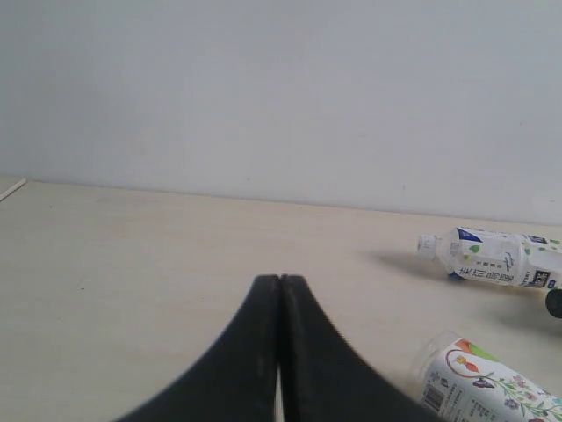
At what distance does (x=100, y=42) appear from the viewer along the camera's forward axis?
58.9 centimetres

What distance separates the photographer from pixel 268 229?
61.5 centimetres

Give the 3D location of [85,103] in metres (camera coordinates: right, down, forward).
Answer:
(-0.279, -0.127, 0.628)

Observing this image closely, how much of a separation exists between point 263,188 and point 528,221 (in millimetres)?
439

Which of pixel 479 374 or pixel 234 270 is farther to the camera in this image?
pixel 234 270

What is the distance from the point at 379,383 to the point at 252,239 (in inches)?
20.46

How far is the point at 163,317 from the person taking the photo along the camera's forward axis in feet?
1.41

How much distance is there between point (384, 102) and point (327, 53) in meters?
0.11

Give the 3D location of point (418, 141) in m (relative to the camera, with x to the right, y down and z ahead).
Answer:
(0.210, -0.074, 0.655)

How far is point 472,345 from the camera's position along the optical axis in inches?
13.88

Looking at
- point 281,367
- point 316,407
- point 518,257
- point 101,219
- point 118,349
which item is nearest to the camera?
point 316,407

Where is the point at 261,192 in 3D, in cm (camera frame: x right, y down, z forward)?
(-2.9, 0.3, 69.4)

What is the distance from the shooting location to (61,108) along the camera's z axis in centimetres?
63.2

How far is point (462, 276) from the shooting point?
52.7 cm

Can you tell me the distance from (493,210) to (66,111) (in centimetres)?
68.0

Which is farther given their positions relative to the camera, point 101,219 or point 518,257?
point 101,219

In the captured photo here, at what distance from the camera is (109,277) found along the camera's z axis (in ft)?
1.58

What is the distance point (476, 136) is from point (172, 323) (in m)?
0.51

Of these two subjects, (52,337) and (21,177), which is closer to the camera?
(52,337)

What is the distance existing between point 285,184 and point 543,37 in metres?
0.41

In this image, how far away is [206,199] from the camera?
0.69m

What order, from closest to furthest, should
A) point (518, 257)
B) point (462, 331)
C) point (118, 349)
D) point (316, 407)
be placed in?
1. point (316, 407)
2. point (118, 349)
3. point (462, 331)
4. point (518, 257)

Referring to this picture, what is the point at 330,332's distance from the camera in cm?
8.6
